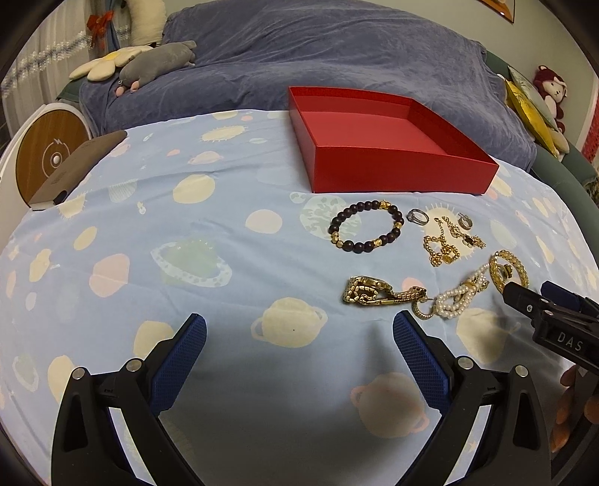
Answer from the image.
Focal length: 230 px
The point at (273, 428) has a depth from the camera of 10 cm.
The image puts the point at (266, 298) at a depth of 14 cm.
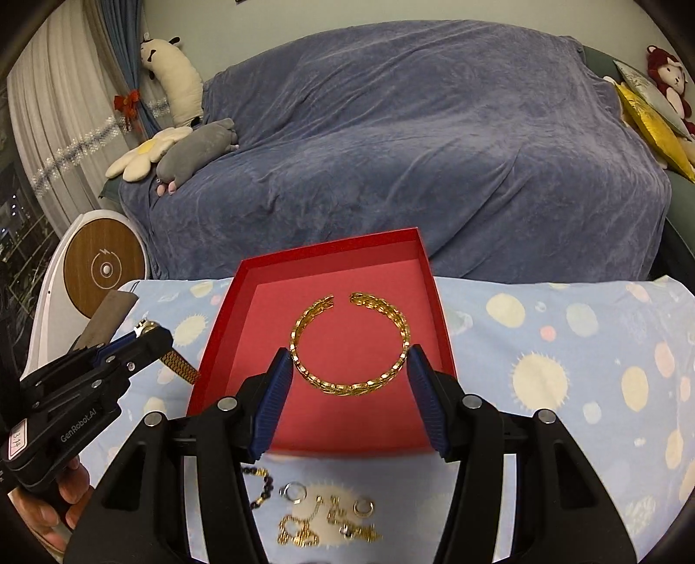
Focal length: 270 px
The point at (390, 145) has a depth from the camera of 67 cm.
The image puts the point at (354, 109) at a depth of 86 cm.
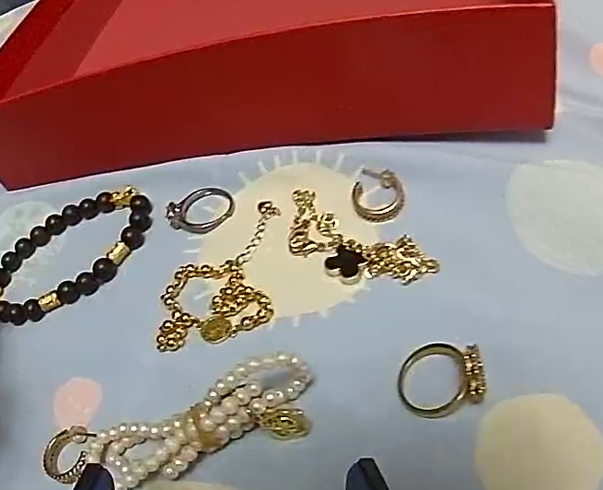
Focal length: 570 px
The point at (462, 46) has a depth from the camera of 16 cm.
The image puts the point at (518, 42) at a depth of 16 cm.
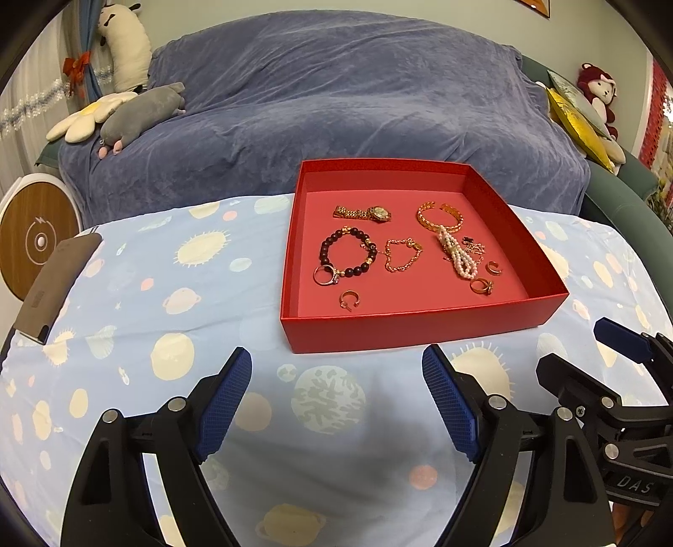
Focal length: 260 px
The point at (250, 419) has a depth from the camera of 16 cm.
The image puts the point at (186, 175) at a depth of 67 cm.
